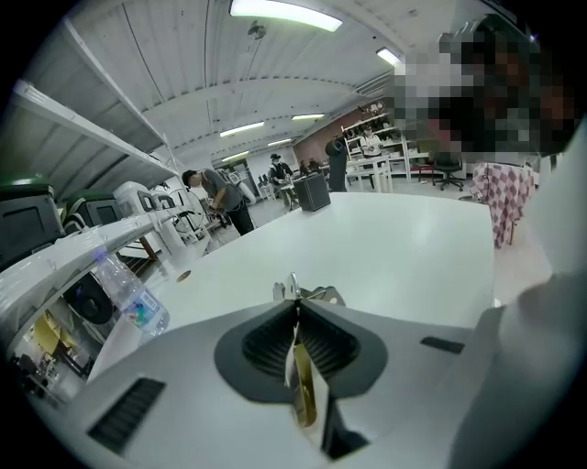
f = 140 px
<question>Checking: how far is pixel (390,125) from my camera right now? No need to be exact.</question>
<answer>2.7m.</answer>
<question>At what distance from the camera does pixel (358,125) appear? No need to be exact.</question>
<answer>3.3m.</answer>
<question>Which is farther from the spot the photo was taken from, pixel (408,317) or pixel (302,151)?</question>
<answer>Pixel (302,151).</answer>
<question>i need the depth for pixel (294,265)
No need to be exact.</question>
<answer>0.3m.</answer>
